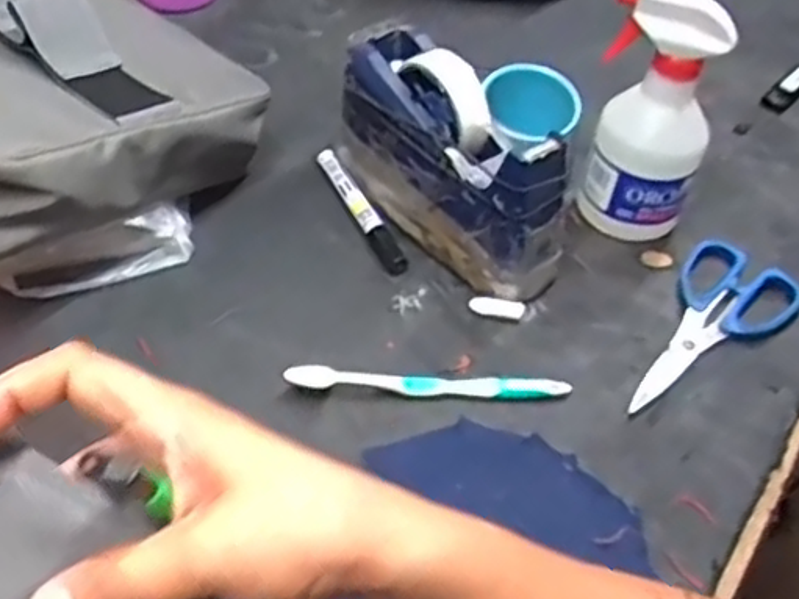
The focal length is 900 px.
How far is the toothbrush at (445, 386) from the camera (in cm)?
57.1
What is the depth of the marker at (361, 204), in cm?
68.4
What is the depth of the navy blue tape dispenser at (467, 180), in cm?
65.0
